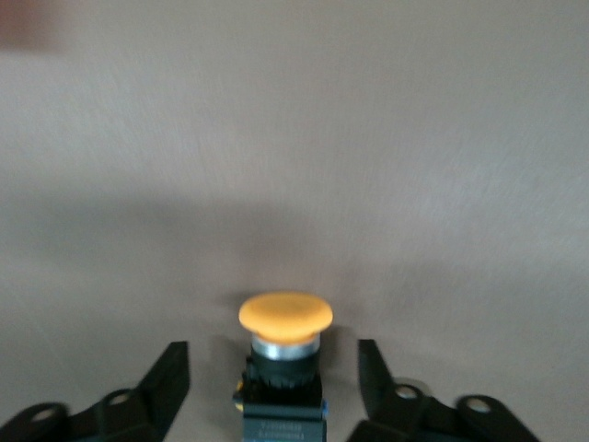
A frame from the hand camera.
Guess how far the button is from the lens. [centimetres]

Approx. 14.4 cm

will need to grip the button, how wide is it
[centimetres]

Approx. 3.9 cm

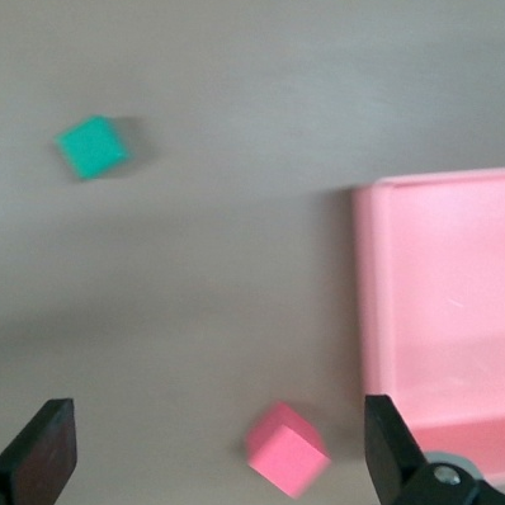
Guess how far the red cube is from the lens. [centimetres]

Approx. 52.4 cm

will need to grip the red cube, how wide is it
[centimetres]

Approx. 9.3 cm

